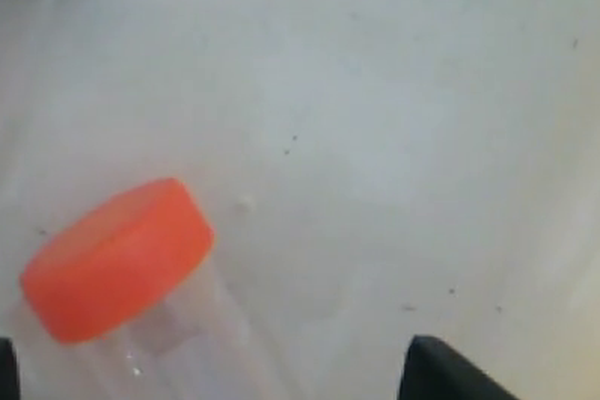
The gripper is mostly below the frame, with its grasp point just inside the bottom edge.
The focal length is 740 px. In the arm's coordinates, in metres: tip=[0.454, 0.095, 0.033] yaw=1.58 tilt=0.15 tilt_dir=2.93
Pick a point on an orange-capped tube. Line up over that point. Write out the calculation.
Orange-capped tube: pixel (184, 346)
Spot straight below the gripper: (206, 330)
Offset right in the image ~ -0.004 m
Offset up in the image ~ -0.004 m
Image right, in the arm's axes = (cos(yaw), sin(yaw)) = (cos(1.58), sin(1.58)) = (-0.009, 1.000)
Image up, in the arm's axes = (-sin(yaw), cos(yaw)) = (-1.000, -0.009)
Move = offset right * image right + offset up * image up = -0.004 * (-0.009, 1.000) + (-0.004) * (-1.000, -0.009) = (0.004, -0.004) m
Target = tip + move = (0.454, 0.095) + (0.004, -0.004) = (0.458, 0.091) m
Length of the move = sqrt(0.004**2 + (-0.004)**2) = 0.006 m
Already lined up (within 0.02 m)? 0.006 < 0.02, so yes
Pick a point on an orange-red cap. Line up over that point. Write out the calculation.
Orange-red cap: pixel (118, 261)
Spot straight below the gripper: (206, 330)
Offset right in the image ~ -0.015 m
Offset up in the image ~ 0.020 m
Image right, in the arm's axes = (cos(yaw), sin(yaw)) = (cos(1.58), sin(1.58)) = (-0.009, 1.000)
Image up, in the arm's axes = (-sin(yaw), cos(yaw)) = (-1.000, -0.009)
Move = offset right * image right + offset up * image up = -0.015 * (-0.009, 1.000) + 0.020 * (-1.000, -0.009) = (-0.020, -0.015) m
Target = tip + move = (0.454, 0.095) + (-0.020, -0.015) = (0.434, 0.080) m
Length of the move = sqrt((-0.020)**2 + (-0.015)**2) = 0.025 m
Already lined up (within 0.02 m)? 0.025 >= 0.02, so no
